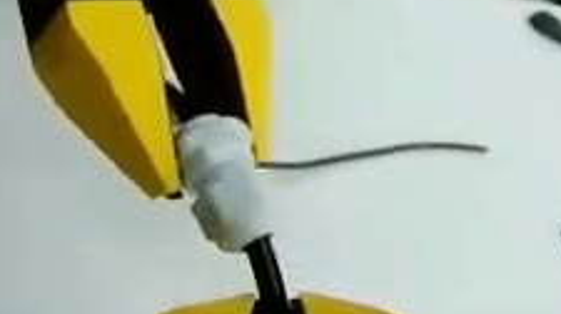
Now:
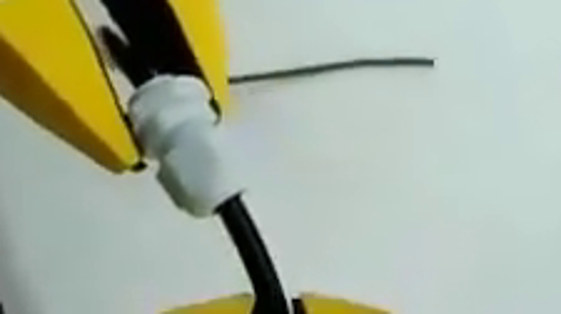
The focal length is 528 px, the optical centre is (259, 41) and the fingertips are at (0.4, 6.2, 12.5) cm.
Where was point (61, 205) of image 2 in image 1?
[41, 239]
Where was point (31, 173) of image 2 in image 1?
[20, 198]
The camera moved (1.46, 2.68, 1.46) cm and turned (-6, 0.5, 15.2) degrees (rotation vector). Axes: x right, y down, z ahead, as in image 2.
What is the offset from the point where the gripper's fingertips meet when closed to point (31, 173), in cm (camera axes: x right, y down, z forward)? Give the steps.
Same point in image 1: (20, 198)
Lens distortion: large, but it mostly cancels out here
Without the rotation = (20, 198) rotated by (6, -0.5, -15.2) degrees = (63, 196)
Parallax in x = 63 − 31 = 32 px
Pixels from centre = 63 − 259 = -196 px
Depth = (focal length × move right − pixels from centre × move ahead) ÷ parallax = (528 × 1.46 − (-196) × 1.46) ÷ 32 = (770.88 − (-286.16)) ÷ 32 = 1057.04 ÷ 32 = 33.0 cm
Right of the camera ≈ -15.7 cm
Down from the camera ≈ 9.1 cm
Offset = (right, down, depth) − fingertips = (-15.7, 9.1, 33.0) − (0.4, 6.2, 12.5) = (-16.1, 2.9, 20.5) cm
Between the fingers? no
